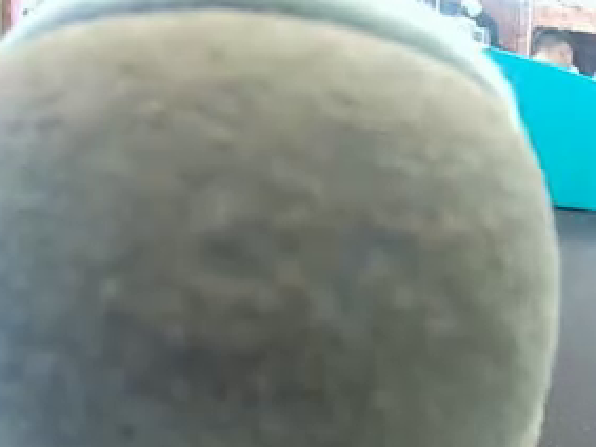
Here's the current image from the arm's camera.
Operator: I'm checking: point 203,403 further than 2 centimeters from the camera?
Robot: Yes.
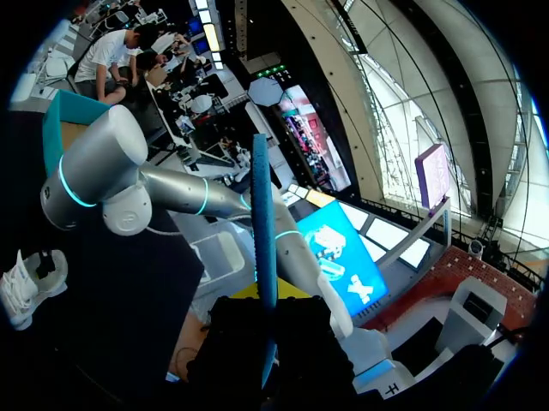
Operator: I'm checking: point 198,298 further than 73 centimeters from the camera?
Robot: Yes.
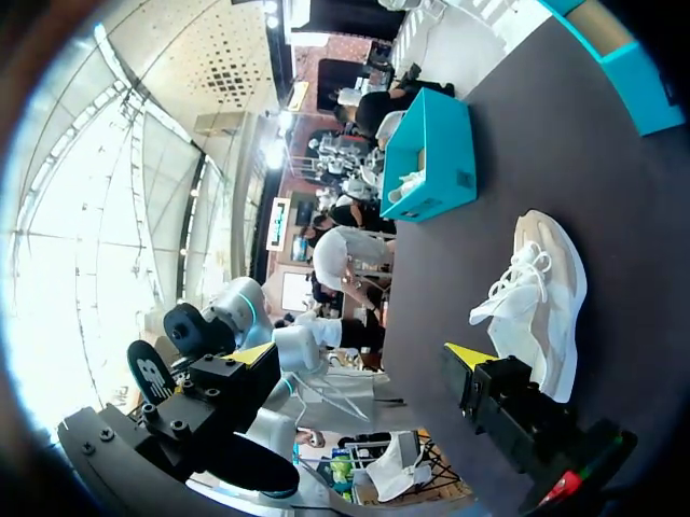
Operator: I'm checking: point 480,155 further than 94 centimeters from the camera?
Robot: No.
